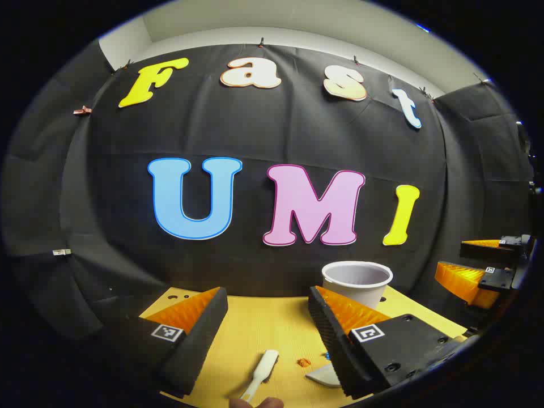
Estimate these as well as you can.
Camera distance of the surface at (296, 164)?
about 57.8 cm
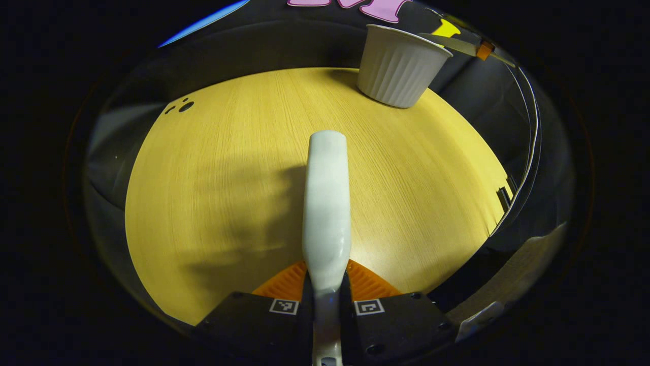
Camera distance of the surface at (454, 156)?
about 28.7 cm
